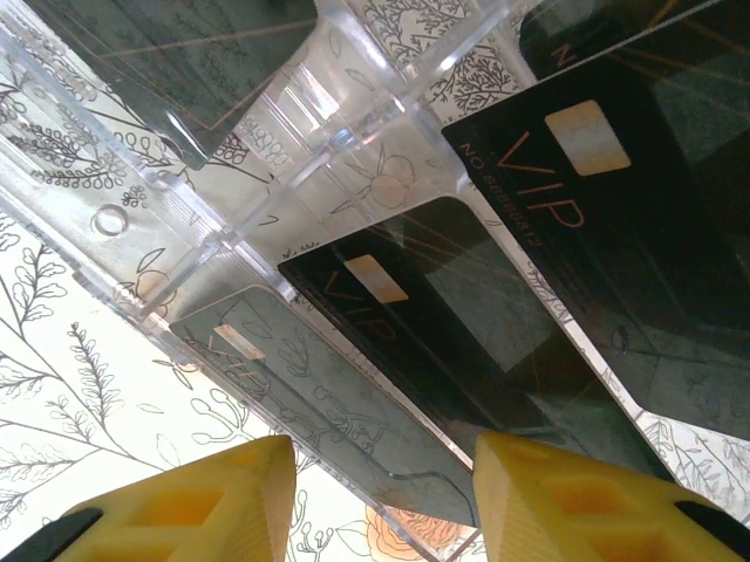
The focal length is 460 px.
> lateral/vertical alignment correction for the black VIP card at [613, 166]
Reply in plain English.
31 mm to the right and 59 mm up, then it's aligned.
